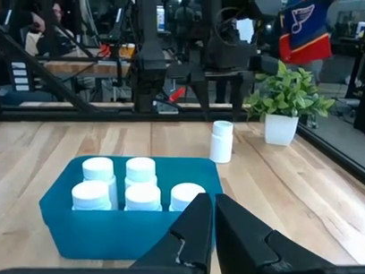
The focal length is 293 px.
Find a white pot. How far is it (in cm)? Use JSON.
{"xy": [281, 130], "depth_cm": 60.7}
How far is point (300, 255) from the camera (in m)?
0.06
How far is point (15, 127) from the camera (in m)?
0.67
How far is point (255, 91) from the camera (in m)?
0.61
